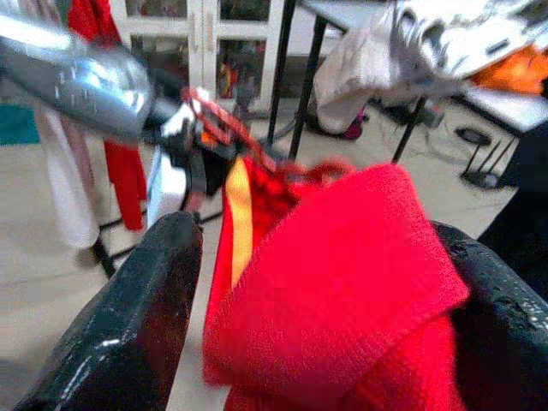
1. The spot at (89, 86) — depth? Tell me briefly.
About 22.8 cm.
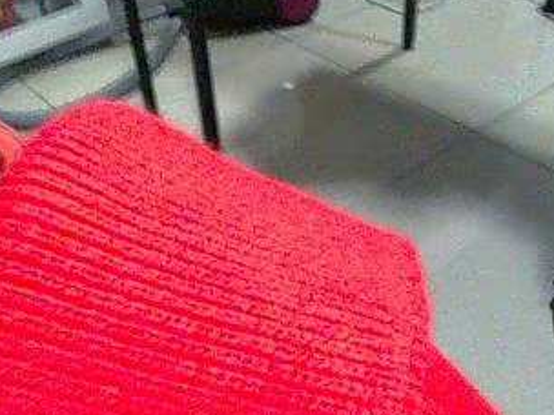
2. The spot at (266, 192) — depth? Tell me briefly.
About 8.5 cm.
